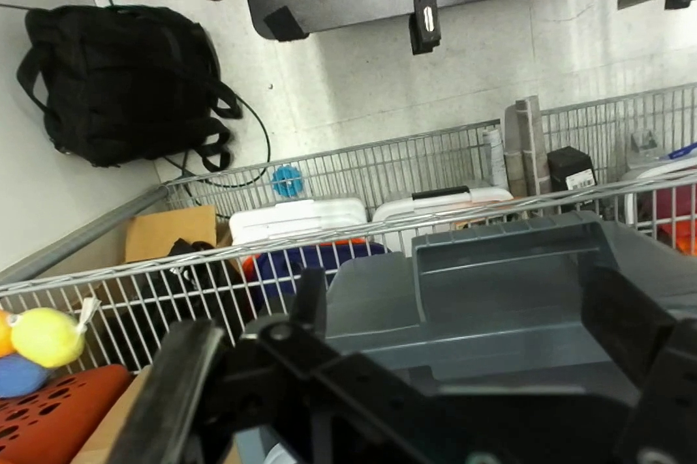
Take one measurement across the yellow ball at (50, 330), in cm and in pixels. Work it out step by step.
Real size ≈ 6.7 cm
Opposite edges: (35, 362), (60, 312)
Size in the image = √((60 − 35)² + (362 − 312)²) = 56 px
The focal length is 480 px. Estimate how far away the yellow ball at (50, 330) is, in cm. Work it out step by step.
Distance from the camera = focal length × real size / size in the image = 480 × 6.7 / 56 = 57.4 cm
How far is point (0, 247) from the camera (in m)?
0.769
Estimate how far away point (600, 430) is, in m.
0.086
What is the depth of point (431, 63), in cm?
112.8
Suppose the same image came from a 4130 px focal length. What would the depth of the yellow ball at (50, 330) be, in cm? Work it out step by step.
Distance from the camera = focal length × real size / size in the image = 4130 × 6.7 / 56 = 494.1 cm
